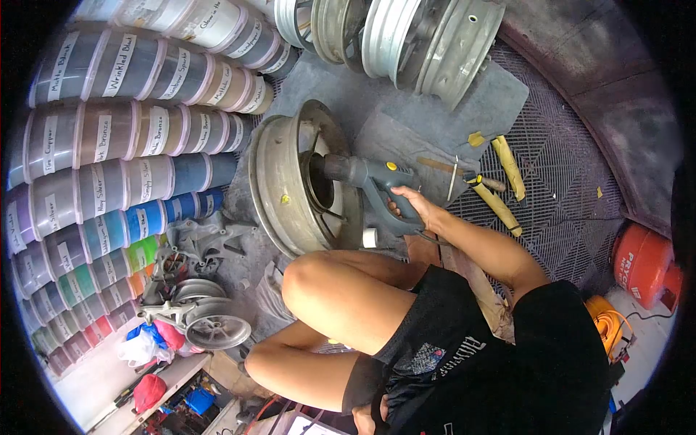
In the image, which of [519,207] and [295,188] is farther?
[519,207]

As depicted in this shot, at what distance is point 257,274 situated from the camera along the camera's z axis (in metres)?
0.900

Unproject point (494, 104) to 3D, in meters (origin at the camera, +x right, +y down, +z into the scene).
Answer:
(0.455, -0.346, 0.527)

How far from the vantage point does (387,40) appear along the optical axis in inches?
13.03

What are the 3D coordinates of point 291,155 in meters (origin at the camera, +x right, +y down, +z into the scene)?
(-0.096, -0.098, 0.351)

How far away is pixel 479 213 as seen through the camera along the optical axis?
630 millimetres

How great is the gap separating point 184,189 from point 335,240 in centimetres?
53.7

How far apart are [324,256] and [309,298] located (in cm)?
8.1

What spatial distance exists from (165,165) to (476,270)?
0.840m

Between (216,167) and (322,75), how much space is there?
0.502 metres

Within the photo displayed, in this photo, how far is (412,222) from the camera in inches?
18.43

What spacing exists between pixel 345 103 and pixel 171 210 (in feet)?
2.301

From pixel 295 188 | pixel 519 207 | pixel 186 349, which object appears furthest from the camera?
pixel 186 349

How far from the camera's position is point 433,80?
0.379m

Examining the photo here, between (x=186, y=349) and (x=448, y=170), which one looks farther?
(x=186, y=349)

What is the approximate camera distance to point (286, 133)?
38.2 cm

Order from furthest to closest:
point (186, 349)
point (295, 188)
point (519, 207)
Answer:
point (186, 349), point (519, 207), point (295, 188)

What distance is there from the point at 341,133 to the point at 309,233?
0.397 m

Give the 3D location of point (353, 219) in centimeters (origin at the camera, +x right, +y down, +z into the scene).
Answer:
(1.0, 1.4, 64.1)

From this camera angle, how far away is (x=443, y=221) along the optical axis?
1.460ft

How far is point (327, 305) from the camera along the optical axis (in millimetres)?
298

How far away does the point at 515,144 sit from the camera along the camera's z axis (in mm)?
539
